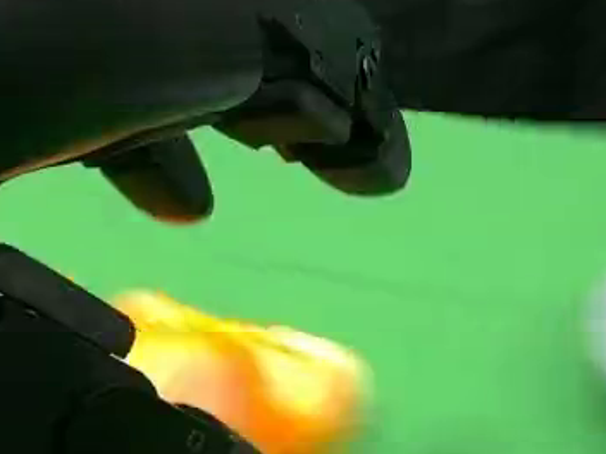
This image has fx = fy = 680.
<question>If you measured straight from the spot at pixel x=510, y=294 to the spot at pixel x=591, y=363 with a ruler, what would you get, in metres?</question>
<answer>0.059m</answer>
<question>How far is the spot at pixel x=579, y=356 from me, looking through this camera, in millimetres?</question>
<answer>267mm</answer>
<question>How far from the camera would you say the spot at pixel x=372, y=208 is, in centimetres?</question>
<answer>42.2cm</answer>
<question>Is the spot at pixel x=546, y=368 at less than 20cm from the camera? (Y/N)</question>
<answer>N</answer>
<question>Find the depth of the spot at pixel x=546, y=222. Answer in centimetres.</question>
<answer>37.9cm</answer>
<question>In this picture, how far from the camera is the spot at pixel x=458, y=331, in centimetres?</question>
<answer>29.2cm</answer>
